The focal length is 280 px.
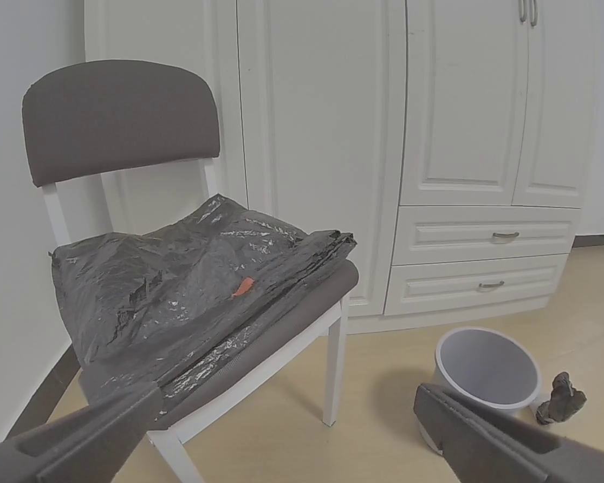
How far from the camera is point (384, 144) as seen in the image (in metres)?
0.67

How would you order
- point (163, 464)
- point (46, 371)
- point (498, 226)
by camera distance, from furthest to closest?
point (498, 226)
point (46, 371)
point (163, 464)

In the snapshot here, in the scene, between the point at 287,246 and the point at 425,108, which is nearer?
the point at 287,246

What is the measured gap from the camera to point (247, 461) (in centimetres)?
51.4

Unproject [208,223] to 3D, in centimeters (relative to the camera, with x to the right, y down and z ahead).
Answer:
(-19.1, -3.7, 55.3)

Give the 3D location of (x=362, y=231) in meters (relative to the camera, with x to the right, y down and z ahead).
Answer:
(0.166, -0.028, 0.764)

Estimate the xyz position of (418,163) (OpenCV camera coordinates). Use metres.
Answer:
(0.307, -0.206, 0.699)

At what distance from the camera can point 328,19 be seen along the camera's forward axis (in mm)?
547

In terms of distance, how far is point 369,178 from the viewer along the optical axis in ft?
2.32

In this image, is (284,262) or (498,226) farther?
(498,226)

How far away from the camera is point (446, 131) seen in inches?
26.37

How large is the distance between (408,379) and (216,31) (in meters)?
1.03

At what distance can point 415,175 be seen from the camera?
0.71 meters

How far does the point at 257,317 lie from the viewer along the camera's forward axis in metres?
0.29

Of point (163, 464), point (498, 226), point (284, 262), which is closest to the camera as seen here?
point (284, 262)

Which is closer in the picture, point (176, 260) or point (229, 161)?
point (176, 260)

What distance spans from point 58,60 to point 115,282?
63.3 cm

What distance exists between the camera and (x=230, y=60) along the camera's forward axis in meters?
0.57

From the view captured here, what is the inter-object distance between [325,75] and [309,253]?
0.47 meters

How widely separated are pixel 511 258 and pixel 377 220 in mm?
540

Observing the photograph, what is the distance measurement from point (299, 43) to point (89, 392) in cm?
72.1

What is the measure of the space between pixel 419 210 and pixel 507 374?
0.47 m

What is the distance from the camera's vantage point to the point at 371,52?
583 millimetres
